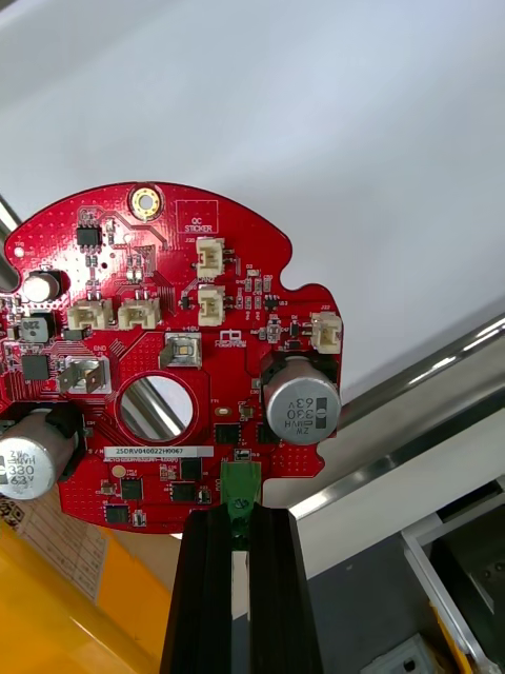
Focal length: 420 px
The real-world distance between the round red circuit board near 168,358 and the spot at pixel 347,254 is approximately 11.2 cm.
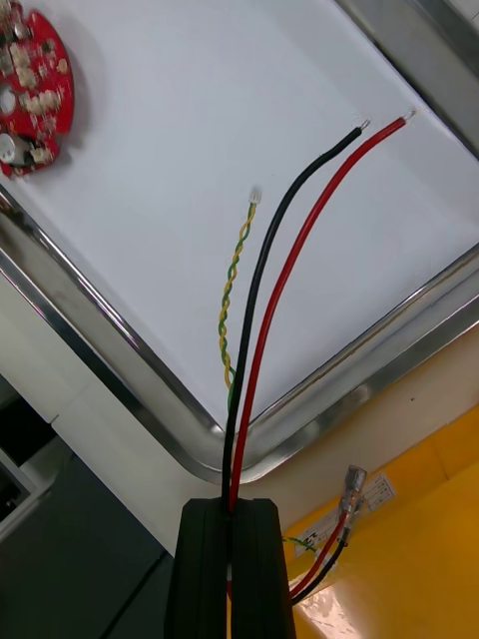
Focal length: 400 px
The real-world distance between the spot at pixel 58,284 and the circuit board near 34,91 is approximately 11.3 cm.
